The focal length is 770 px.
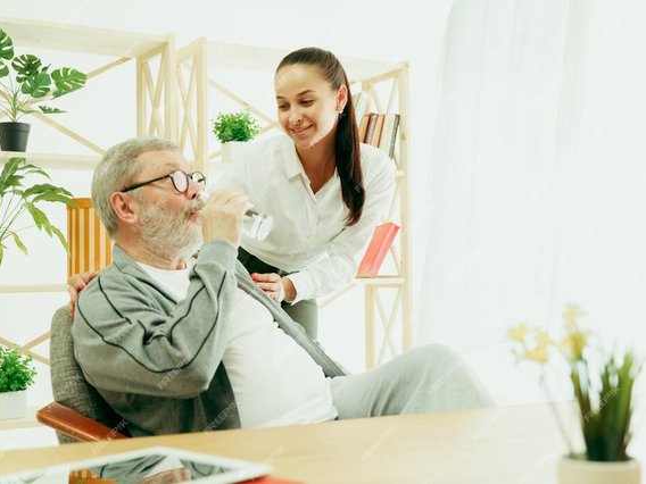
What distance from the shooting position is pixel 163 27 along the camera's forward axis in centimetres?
332

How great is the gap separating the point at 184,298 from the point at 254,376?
8.6 inches

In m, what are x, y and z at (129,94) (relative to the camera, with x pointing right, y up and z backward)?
(-0.81, 0.62, -3.22)

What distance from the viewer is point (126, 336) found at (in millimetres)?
1423

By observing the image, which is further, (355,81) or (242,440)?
(355,81)

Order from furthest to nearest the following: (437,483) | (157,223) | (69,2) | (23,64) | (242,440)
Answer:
(69,2)
(23,64)
(157,223)
(242,440)
(437,483)

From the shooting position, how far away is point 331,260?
2.36 meters

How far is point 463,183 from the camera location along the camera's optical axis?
3808mm

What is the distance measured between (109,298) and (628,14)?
240cm

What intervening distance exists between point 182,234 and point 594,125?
200 cm

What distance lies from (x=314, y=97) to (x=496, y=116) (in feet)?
5.63

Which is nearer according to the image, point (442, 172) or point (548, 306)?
point (548, 306)

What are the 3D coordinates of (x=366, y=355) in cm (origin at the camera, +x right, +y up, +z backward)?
(21, -53, -364)

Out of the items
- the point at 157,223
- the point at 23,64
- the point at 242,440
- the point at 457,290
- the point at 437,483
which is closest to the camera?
the point at 437,483

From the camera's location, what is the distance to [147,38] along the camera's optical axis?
9.40 ft

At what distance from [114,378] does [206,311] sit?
0.69 ft

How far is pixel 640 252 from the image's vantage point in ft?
9.42

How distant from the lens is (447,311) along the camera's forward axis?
386cm

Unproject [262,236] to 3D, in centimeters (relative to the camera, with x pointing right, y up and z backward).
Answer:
(-16, 1, -197)

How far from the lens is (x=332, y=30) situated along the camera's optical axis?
3.74m

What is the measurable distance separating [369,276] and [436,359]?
1.79 meters

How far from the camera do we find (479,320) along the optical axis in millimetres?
3694

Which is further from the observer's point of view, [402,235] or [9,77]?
[402,235]
